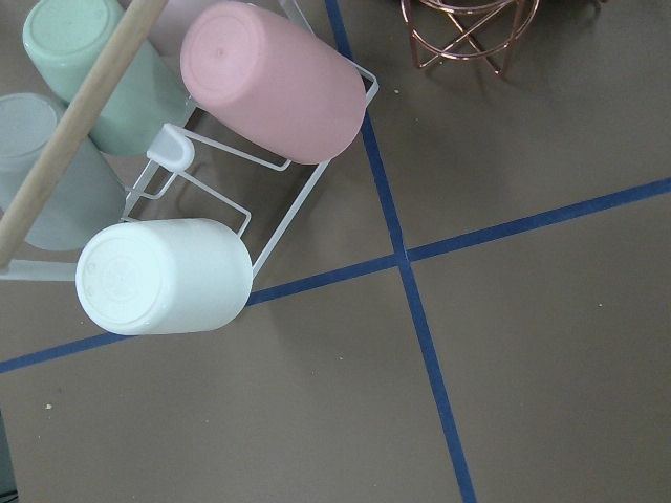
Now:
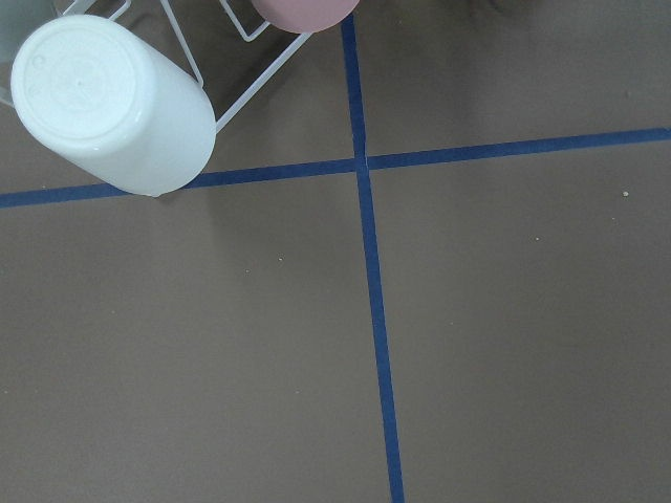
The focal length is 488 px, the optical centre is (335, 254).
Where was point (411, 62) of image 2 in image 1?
[433, 154]
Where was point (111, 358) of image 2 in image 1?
[211, 462]
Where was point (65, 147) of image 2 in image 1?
[117, 330]
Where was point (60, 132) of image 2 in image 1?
[112, 319]
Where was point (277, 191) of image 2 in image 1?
[328, 295]
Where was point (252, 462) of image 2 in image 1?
out of view
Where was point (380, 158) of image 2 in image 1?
[418, 250]
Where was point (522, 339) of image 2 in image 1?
[603, 413]
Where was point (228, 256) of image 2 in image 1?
[294, 360]
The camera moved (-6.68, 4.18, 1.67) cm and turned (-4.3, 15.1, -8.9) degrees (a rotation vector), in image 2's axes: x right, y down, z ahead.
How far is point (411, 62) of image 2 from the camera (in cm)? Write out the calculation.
Same point in image 1: (433, 154)
Lens distortion: small
Without the rotation = (433, 154) rotated by (4.3, -15.1, 8.9) degrees = (321, 124)
Shift in x = 321 − 411 = -90 px
Pixels from centre = 321 − 335 = -14 px
Depth = (focal length × move right − pixels from centre × move ahead) ÷ shift = (488 × (-6.68) − (-14) × 1.67) ÷ (-90) = (-3259.84 − (-23.38)) ÷ (-90) = -3236.46 ÷ (-90) = 36.0 cm
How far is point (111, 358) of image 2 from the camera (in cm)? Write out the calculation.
Same point in image 1: (211, 462)
Lens distortion: small
Without the rotation = (211, 462) rotated by (4.3, -15.1, 8.9) degrees = (35, 408)
Shift in x = 35 − 111 = -76 px
Pixels from centre = 35 − 335 = -300 px
Depth = (focal length × move right − pixels from centre × move ahead) ÷ shift = (488 × (-6.68) − (-300) × 1.67) ÷ (-76) = (-3259.84 − (-501)) ÷ (-76) = -2758.84 ÷ (-76) = 36.3 cm
